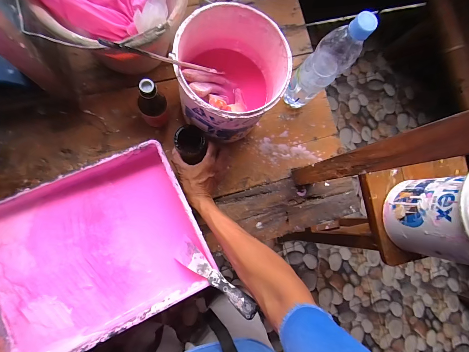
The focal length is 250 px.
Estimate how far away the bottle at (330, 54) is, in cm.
45.6
